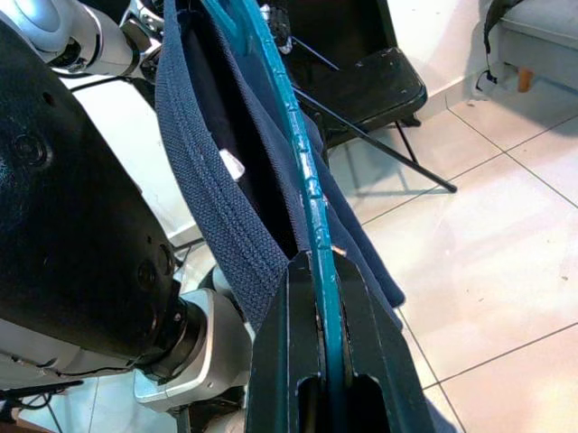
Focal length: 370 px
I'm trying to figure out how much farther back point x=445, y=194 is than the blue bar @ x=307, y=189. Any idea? I'd say 97.8 cm.
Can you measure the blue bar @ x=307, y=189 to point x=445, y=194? 108.2 cm or so.
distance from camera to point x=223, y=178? It's about 11.1 cm away.
